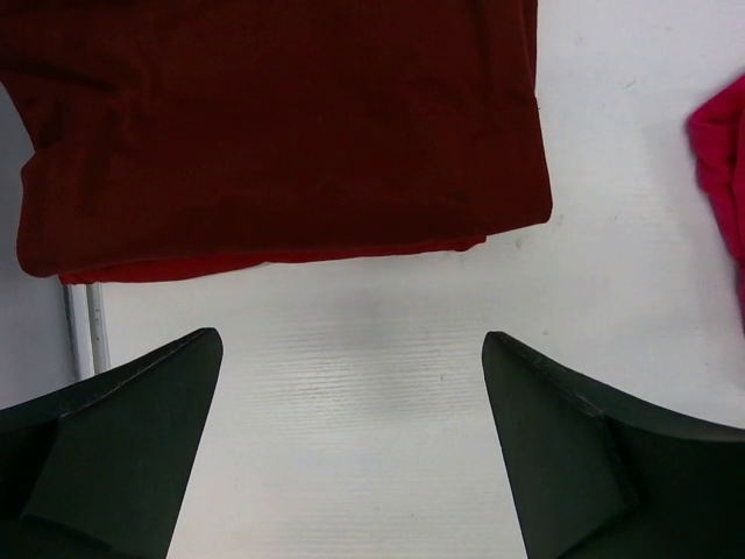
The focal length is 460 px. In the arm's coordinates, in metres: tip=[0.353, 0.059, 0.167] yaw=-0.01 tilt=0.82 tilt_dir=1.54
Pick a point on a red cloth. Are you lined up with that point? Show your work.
Red cloth: at (717, 122)
Where the gripper would land, going straight down: (355, 298)
Offset right in the image ≈ 0.222 m
Offset up in the image ≈ 0.109 m
Image right, in the arm's axes = (cos(yaw), sin(yaw)) = (cos(-0.01), sin(-0.01)) = (1.000, -0.010)
Image up, in the arm's axes = (-sin(yaw), cos(yaw)) = (0.010, 1.000)
Move = offset right · image right + offset up · image up = 0.222 · (1.000, -0.010) + 0.109 · (0.010, 1.000) = (0.223, 0.107) m
Target = tip + move = (0.353, 0.059) + (0.223, 0.107) = (0.576, 0.166) m
Distance to move = √(0.223² + 0.107²) = 0.247 m
Lined up (within 0.02 m)? 0.247 ≥ 0.02, so no
